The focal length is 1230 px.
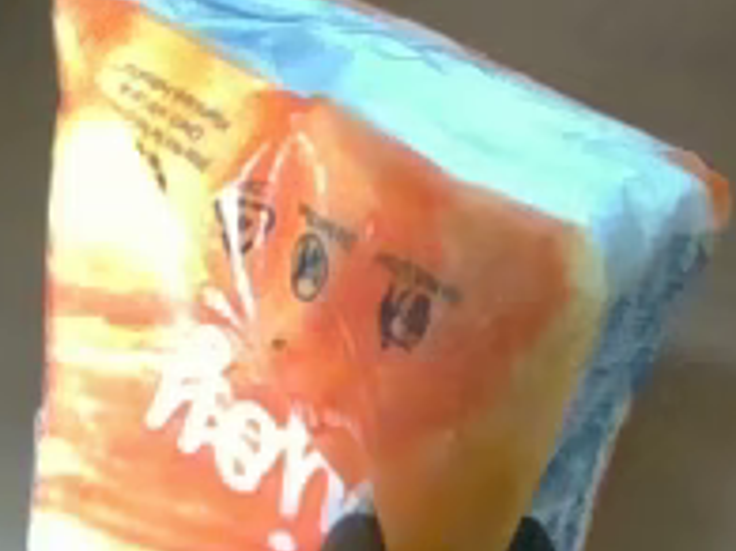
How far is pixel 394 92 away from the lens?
9.8 centimetres

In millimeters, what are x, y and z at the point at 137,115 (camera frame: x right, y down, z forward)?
(-19, -14, 104)

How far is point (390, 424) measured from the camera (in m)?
0.09

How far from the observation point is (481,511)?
0.280ft

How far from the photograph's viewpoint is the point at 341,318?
92mm

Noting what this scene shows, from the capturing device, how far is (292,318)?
9.6 cm

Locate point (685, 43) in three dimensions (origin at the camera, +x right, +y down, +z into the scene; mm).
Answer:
(87, -64, 328)

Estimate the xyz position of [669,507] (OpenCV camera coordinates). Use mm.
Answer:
(71, 54, 292)

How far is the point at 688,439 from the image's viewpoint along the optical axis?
0.966 feet

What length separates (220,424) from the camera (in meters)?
0.10

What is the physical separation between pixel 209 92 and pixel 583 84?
0.852 ft

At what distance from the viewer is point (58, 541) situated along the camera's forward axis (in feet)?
0.39

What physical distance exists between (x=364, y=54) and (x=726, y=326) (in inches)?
8.38

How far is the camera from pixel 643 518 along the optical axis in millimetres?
296
